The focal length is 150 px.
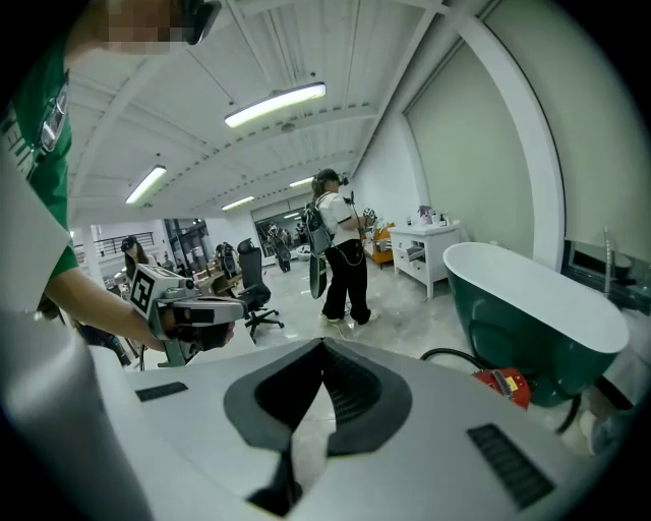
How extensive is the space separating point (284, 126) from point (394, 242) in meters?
2.291

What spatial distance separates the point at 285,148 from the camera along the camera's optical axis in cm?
268.4

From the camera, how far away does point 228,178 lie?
10.179 ft

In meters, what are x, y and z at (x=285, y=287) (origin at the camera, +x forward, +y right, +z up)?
(3.249, -0.864, -0.525)

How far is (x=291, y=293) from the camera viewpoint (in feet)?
9.208

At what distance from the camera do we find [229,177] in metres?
3.072

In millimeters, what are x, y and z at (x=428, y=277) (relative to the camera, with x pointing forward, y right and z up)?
(1503, 1143, -154)

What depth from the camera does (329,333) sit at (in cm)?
149.7

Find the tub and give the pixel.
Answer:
[549,296]

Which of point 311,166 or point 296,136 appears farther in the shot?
point 311,166

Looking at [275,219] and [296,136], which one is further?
[275,219]

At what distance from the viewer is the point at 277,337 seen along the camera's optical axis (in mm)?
1594

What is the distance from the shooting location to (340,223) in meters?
1.163

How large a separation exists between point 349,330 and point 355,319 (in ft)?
0.421

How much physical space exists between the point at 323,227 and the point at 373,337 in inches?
41.67

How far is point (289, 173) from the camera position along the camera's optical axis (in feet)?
12.505

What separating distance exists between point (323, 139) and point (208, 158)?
7.590ft

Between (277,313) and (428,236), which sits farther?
(277,313)
